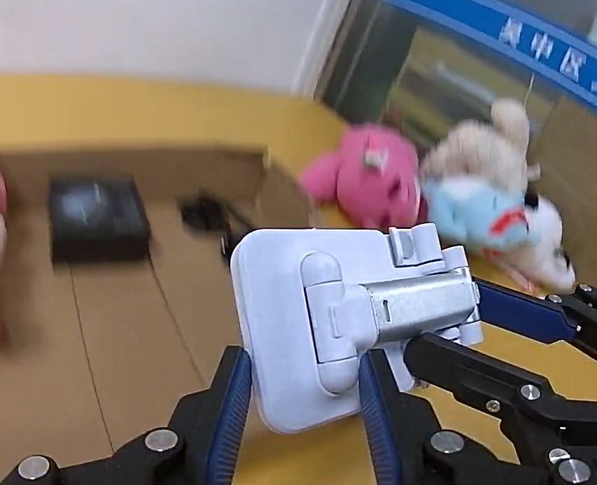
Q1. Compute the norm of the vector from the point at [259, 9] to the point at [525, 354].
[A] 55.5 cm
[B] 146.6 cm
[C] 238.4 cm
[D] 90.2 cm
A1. D

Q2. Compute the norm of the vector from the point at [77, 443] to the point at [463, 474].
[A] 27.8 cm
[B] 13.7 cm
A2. A

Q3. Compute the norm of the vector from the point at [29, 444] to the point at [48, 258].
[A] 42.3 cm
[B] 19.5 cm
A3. B

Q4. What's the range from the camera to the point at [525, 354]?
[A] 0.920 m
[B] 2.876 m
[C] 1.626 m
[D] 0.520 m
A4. D

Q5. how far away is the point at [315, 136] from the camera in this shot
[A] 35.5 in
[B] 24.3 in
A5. A

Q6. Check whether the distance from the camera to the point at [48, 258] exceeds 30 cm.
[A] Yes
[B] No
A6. A

